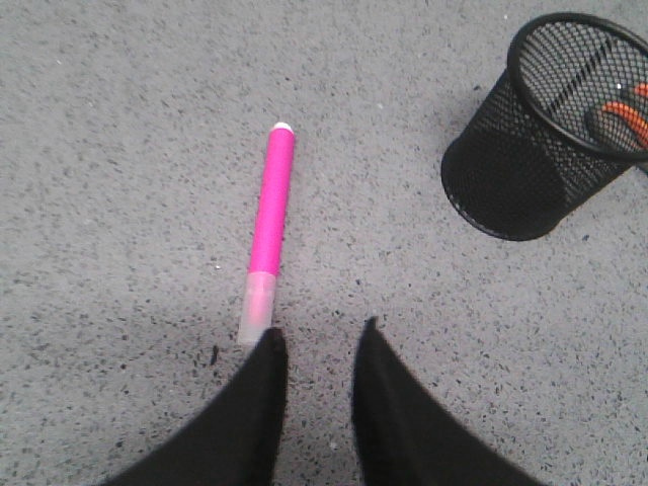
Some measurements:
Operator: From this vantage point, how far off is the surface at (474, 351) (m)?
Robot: Roughly 0.269 m.
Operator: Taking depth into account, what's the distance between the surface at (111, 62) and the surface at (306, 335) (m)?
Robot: Around 0.206 m.
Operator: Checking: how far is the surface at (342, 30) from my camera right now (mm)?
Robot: Roughly 357 mm.
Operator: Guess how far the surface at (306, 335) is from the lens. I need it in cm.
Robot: About 25.8 cm from the camera.
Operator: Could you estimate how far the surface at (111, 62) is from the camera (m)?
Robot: 0.311 m from the camera.
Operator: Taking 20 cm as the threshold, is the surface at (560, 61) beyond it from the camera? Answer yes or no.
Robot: Yes.
